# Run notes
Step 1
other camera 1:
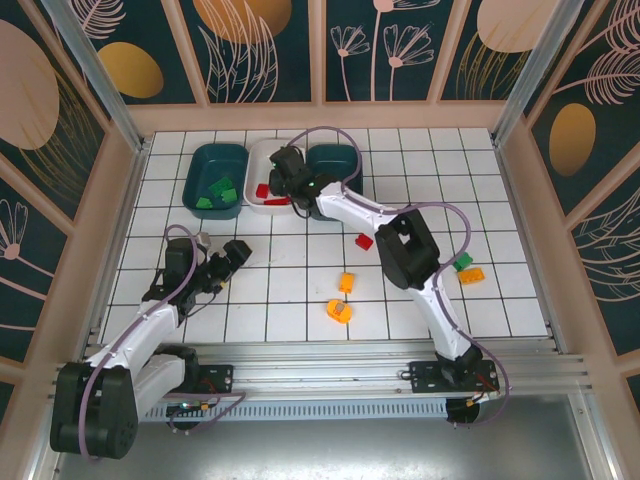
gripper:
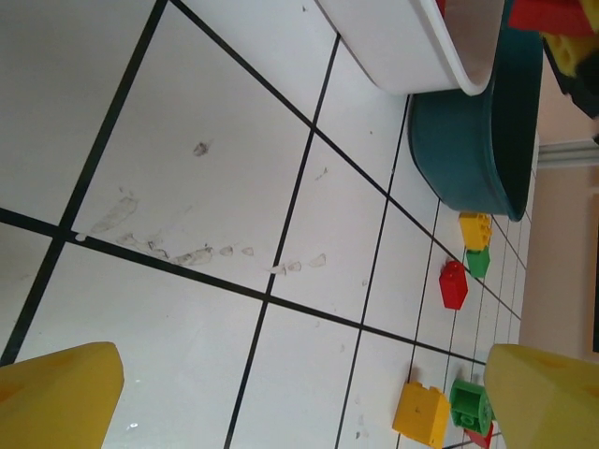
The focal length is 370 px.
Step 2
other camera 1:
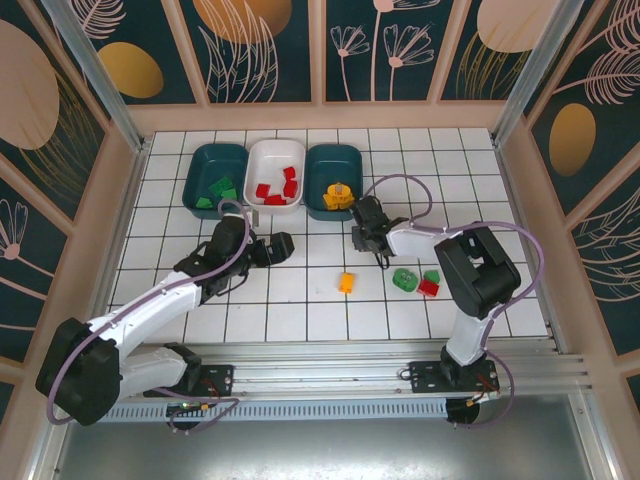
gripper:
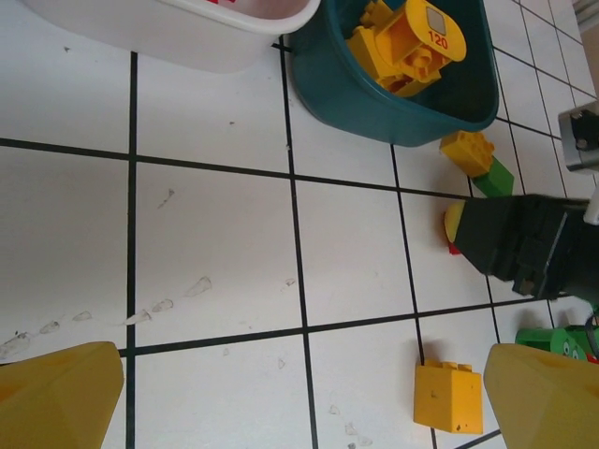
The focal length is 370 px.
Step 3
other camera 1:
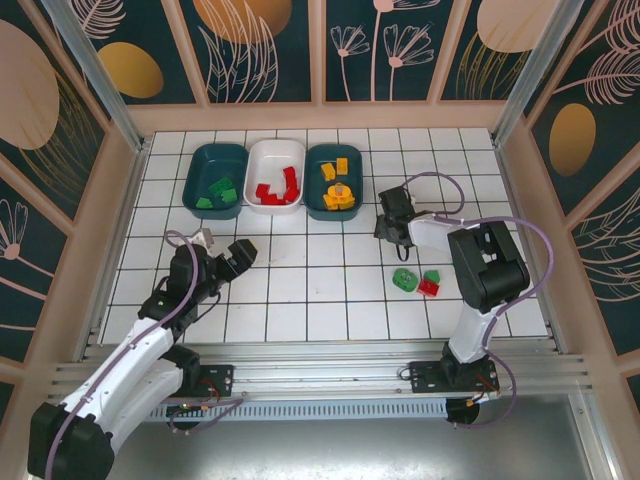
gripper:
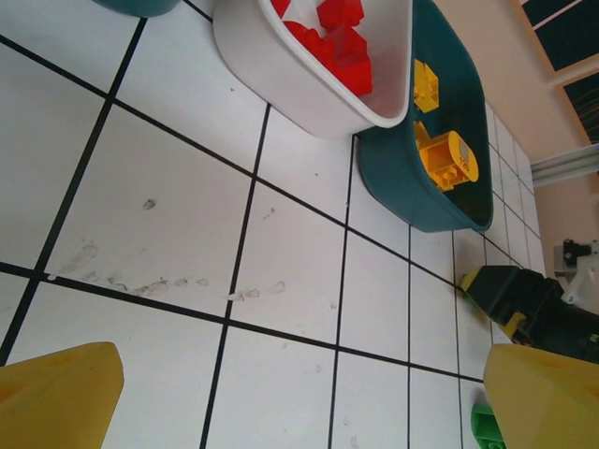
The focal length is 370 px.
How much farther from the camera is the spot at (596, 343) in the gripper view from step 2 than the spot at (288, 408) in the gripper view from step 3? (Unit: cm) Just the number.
12.1
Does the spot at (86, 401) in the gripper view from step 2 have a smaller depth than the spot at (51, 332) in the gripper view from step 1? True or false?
True
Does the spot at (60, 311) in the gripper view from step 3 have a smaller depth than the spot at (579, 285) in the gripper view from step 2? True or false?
True
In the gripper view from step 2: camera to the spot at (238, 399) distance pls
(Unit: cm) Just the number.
19.8
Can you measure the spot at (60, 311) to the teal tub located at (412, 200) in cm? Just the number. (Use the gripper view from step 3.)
27.5
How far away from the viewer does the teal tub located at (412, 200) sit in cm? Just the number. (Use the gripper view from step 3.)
33.2
